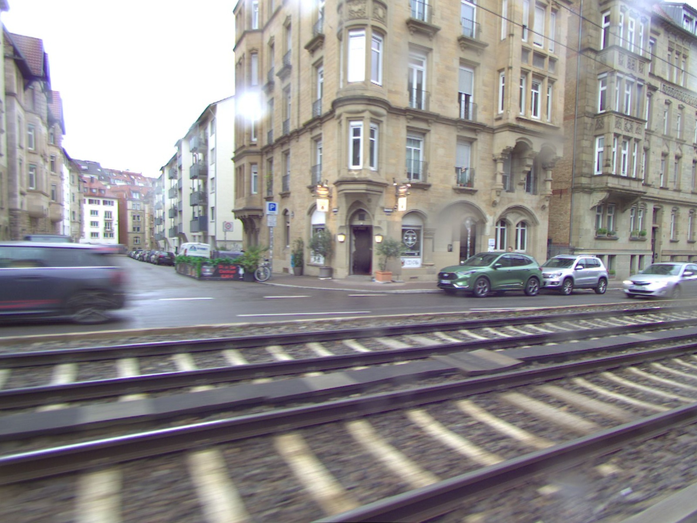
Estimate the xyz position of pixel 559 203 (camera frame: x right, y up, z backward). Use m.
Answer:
(13.23, 3.47, -26.33)

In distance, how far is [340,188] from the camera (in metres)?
18.3

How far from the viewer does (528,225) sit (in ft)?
78.1

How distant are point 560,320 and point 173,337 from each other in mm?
8318

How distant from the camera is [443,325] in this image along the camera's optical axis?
8.47 m

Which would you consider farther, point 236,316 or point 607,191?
point 607,191

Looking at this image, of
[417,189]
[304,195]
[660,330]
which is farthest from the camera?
[304,195]

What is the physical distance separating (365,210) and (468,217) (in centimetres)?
607

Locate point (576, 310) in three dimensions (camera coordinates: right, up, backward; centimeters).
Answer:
(571, -116, -1048)

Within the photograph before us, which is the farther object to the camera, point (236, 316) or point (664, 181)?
point (664, 181)

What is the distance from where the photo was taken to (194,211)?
51655 millimetres

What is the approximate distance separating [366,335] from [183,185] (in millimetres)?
52666

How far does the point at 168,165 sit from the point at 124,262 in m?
70.8

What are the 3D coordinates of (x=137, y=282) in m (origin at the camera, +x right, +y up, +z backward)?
(-3.87, -0.38, -8.06)

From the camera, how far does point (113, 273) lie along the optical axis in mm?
7929

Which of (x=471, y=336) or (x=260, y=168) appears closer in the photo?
(x=471, y=336)

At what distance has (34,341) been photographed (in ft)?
19.3

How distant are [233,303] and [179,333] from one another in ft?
13.6

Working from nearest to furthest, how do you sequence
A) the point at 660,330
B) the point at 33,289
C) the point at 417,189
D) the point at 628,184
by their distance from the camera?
1. the point at 33,289
2. the point at 660,330
3. the point at 417,189
4. the point at 628,184

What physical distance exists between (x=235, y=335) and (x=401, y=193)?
45.1 feet

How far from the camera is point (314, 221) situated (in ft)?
71.9

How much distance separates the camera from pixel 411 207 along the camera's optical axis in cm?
1945

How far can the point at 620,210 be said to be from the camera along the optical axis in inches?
1086
